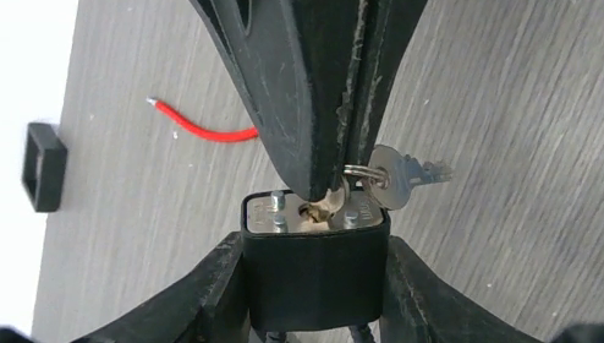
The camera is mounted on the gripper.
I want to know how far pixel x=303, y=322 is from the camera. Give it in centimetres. 12.5
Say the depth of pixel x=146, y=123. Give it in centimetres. 40.1
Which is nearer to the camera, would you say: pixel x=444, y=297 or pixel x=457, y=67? pixel x=444, y=297
